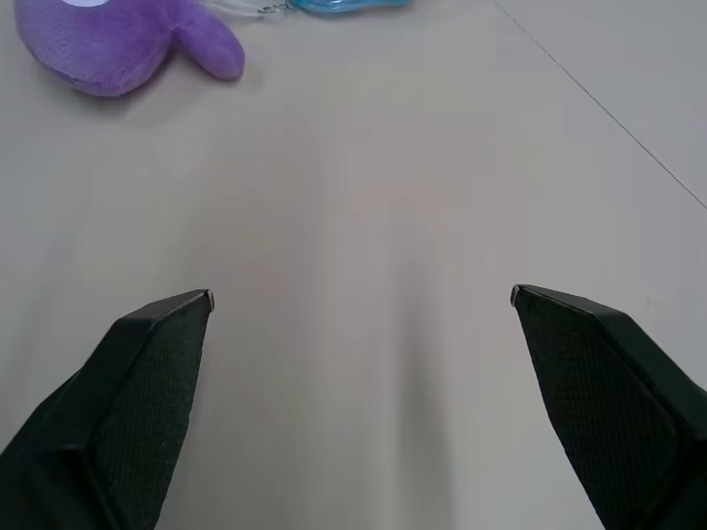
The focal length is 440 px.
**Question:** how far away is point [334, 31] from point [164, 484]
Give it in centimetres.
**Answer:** 26.3

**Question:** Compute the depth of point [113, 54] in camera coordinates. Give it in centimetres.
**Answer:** 18.7

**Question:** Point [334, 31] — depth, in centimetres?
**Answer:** 26.4

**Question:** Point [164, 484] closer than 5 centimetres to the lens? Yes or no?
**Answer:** no

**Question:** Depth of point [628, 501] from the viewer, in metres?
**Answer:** 0.064

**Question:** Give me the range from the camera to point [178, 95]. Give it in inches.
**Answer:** 9.0

